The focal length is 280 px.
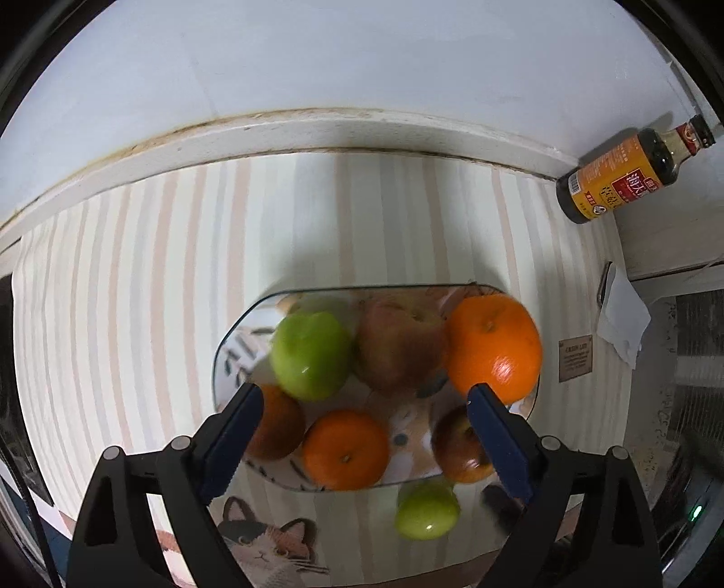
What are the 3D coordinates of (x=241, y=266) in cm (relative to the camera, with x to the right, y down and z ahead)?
(-10.1, -3.4, 21.2)

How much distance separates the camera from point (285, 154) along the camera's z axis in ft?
0.733

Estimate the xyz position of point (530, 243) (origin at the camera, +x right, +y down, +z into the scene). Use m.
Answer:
(0.178, -0.070, 0.254)

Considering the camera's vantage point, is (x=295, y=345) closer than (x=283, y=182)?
Yes

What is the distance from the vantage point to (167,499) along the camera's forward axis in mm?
42

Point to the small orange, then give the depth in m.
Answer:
[346, 450], 0.159 m

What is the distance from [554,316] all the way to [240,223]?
1.076ft

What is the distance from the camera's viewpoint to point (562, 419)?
246 millimetres

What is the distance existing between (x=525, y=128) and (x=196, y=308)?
355mm

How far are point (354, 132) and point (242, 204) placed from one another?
11.7cm

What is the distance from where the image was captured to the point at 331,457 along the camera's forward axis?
6.19 inches

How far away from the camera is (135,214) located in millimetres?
197

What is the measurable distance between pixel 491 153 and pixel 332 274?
21.1cm

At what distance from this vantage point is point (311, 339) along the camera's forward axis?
0.159 meters

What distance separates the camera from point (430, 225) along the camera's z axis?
23.7cm

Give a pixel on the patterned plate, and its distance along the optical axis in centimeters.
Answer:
[226,358], 18.2 centimeters

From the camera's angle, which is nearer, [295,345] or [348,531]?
[295,345]

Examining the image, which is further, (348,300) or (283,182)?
(283,182)

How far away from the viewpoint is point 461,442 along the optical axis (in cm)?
16.7

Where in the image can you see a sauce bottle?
(629, 174)
